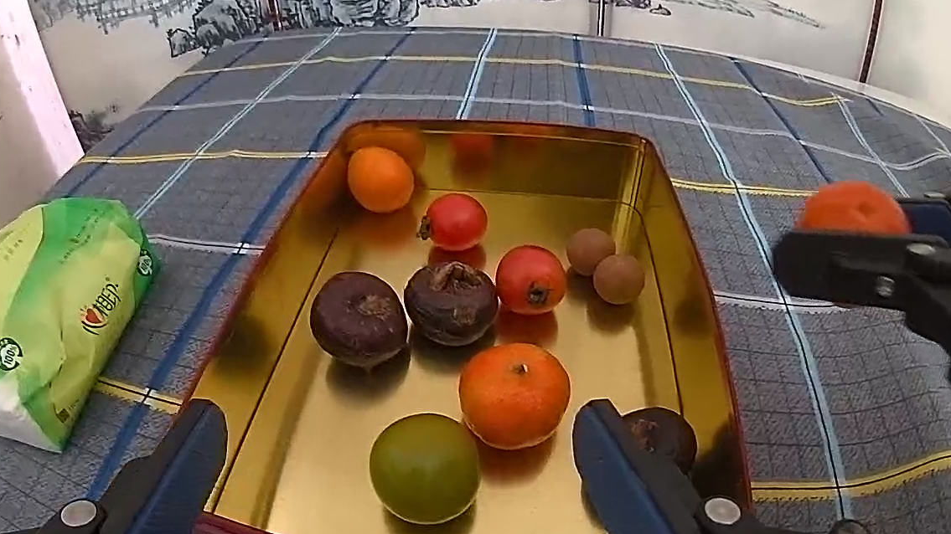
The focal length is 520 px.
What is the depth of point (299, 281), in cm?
24.3
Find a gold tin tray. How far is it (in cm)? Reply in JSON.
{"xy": [307, 418], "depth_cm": 20.3}
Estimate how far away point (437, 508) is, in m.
0.148
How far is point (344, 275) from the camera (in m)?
0.217
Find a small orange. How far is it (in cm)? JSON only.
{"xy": [512, 387], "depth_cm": 16.8}
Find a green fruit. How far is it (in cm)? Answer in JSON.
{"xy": [424, 459], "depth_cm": 15.1}
